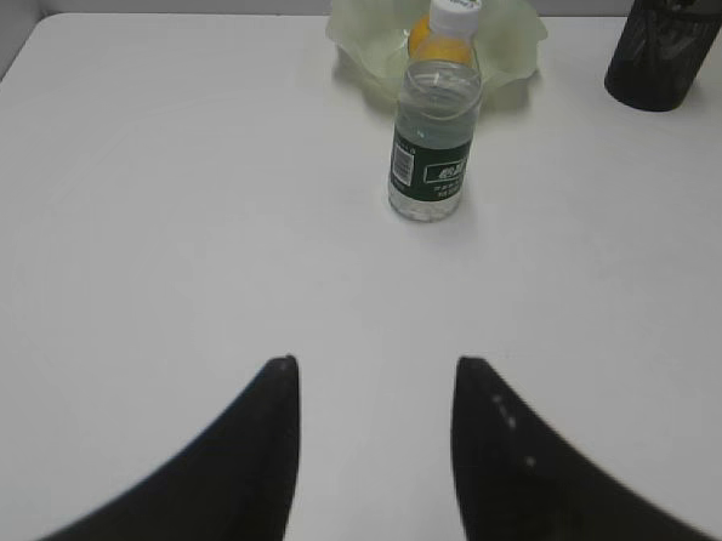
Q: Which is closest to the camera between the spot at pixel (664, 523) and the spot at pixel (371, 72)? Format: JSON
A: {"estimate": "spot at pixel (664, 523)"}
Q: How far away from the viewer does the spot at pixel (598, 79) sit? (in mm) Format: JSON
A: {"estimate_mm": 609}
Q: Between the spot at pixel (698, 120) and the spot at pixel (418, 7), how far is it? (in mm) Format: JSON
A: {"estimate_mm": 303}
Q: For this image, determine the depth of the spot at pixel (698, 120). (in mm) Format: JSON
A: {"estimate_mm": 571}
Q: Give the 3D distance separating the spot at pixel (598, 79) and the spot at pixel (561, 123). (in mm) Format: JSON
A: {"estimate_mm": 92}
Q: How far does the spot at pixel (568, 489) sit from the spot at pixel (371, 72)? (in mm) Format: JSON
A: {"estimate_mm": 517}
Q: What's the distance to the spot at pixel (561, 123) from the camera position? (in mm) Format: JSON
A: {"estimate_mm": 561}
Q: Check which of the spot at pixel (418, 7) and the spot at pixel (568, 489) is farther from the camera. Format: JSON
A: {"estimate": "spot at pixel (418, 7)"}
